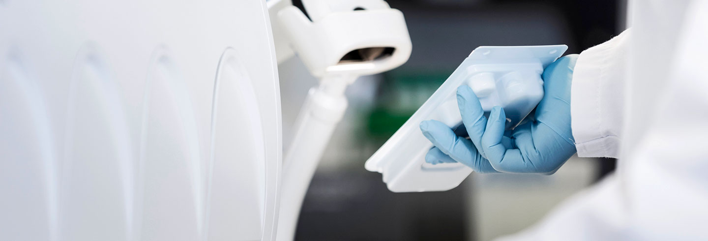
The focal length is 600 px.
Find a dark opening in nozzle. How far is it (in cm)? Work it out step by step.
Position in the image: (367, 54)
Edge pixels: (339, 59), (395, 49)
Apparent size = √((395 - 339)² + (59 - 49)²) = 57 px
Real size ≈ 5.9 cm
Depth = focal length × real size / apparent size = 600 × 5.9 / 57 = 62.1 cm
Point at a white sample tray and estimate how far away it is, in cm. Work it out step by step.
Position in the image: (490, 88)
Edge pixels: (384, 181), (563, 45)
Apparent size = √((563 - 384)² + (181 - 45)²) = 225 px
Real size ≈ 20.2 cm
Depth = focal length × real size / apparent size = 600 × 20.2 / 225 = 53.9 cm
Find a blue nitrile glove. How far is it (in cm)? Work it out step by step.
Position in the image: (516, 142)
Edge pixels: (426, 157), (569, 112)
Apparent size = √((569 - 426)² + (157 - 112)²) = 150 px
Real size ≈ 13.8 cm
Depth = focal length × real size / apparent size = 600 × 13.8 / 150 = 55.2 cm
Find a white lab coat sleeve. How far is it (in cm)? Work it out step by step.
Position in the image: (599, 98)
Edge pixels: (592, 156), (607, 41)
Apparent size = √((607 - 592)² + (156 - 41)²) = 116 px
Real size ≈ 9.9 cm
Depth = focal length × real size / apparent size = 600 × 9.9 / 116 = 51.2 cm
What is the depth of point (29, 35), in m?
0.409
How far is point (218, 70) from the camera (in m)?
0.471
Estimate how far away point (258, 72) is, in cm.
49.4
